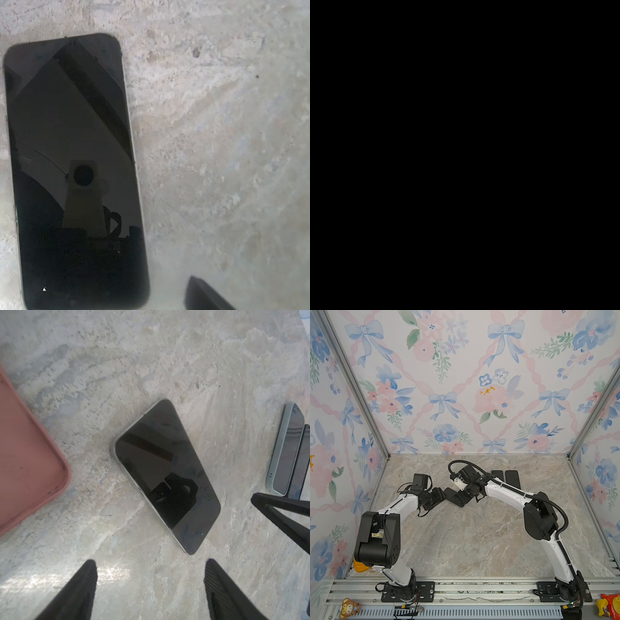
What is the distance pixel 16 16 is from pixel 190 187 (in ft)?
0.475

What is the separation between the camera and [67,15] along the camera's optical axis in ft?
0.477

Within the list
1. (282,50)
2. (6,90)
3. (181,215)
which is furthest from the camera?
(282,50)

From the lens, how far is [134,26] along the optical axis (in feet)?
0.510

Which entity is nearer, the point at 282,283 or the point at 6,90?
the point at 6,90

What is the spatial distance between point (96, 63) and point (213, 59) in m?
0.070

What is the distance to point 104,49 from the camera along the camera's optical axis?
14.5 centimetres

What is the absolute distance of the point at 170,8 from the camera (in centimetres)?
16.2

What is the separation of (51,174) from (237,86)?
0.120m

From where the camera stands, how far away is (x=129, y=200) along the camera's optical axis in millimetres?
145

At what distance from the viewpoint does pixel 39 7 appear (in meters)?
0.141

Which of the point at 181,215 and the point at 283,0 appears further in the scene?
the point at 283,0

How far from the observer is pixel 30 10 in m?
0.139

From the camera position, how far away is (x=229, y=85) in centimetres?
16.8

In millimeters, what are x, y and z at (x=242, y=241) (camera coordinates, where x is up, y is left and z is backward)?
(-46, -46, -165)

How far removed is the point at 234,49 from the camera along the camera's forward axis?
0.557 feet

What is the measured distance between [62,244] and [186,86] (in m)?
0.113

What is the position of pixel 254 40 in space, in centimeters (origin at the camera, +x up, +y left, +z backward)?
(6.4, -5.5, -17.3)

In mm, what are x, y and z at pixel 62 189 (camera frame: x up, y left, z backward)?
(-19, 53, -135)

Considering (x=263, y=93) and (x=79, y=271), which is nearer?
(x=79, y=271)

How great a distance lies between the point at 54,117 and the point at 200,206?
9.7 centimetres

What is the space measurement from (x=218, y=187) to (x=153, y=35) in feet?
0.304

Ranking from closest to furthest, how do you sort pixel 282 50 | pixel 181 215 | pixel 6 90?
1. pixel 6 90
2. pixel 181 215
3. pixel 282 50
